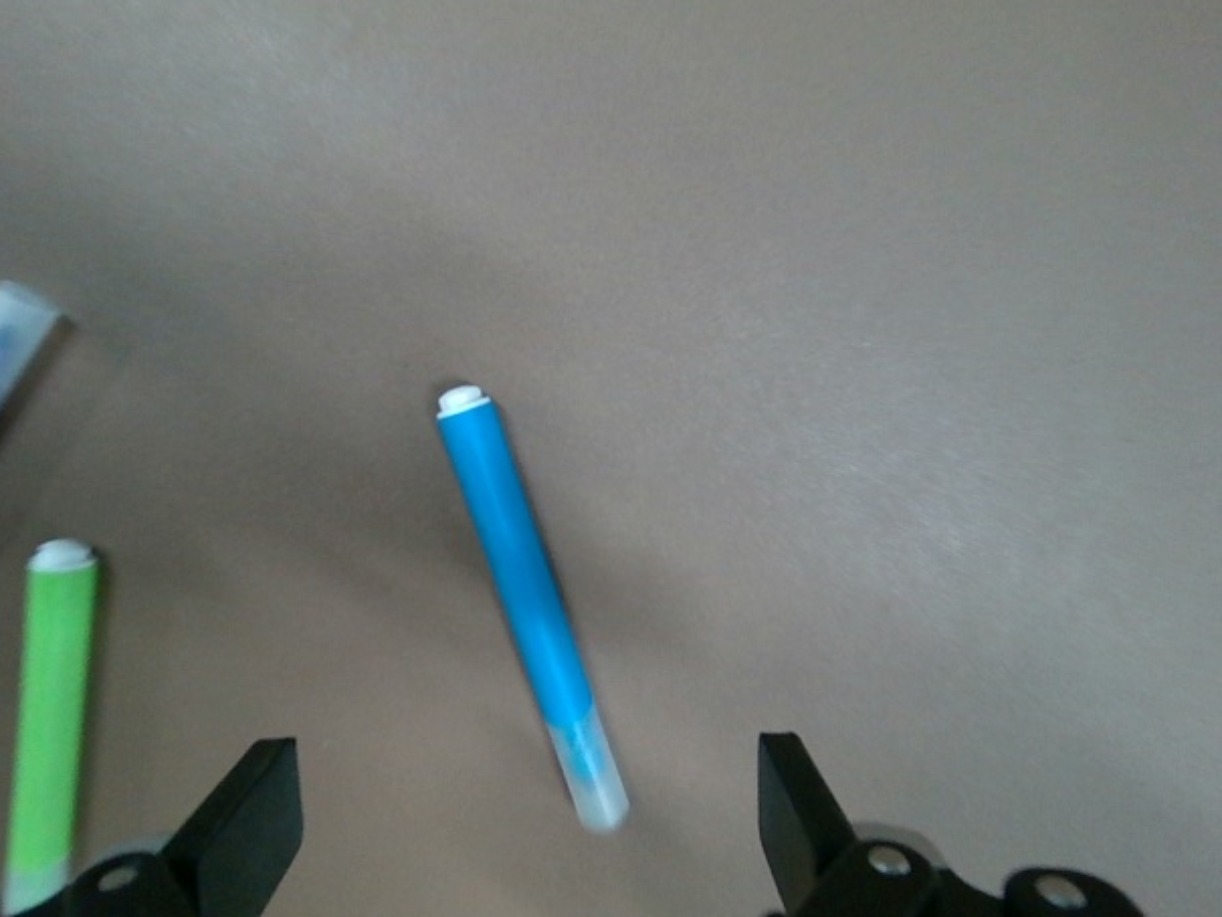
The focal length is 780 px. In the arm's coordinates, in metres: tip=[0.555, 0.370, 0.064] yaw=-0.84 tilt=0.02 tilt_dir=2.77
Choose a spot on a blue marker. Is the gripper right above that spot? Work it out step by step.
Blue marker: pixel (526, 584)
Spot straight below the gripper: (542, 656)
Error right in the picture ~ -0.003 m
Error up in the picture ~ 0.020 m
Picture right, in the arm's axes = (cos(yaw), sin(yaw)) = (cos(-0.84), sin(-0.84)) = (0.667, -0.745)
Picture up, in the arm's axes = (-sin(yaw), cos(yaw)) = (0.745, 0.667)
Move = error right * picture right + error up * picture up = -0.003 * (0.667, -0.745) + 0.020 * (0.745, 0.667) = (0.013, 0.016) m
New position = tip + move = (0.555, 0.370) + (0.013, 0.016) = (0.568, 0.386) m
Length of the move = sqrt(0.013**2 + 0.016**2) = 0.021 m
Lined up (within 0.02 m)? 0.021 >= 0.02, so no
